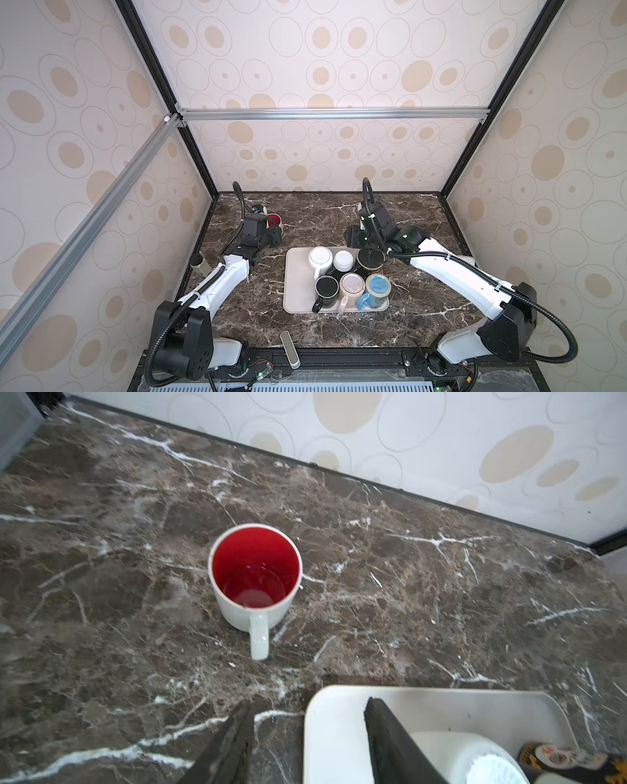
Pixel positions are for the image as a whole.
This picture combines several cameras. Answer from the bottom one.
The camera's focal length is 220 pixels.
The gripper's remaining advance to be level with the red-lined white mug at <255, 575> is 18.3 centimeters.
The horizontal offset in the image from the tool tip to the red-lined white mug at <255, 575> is 6.4 centimeters to the left.
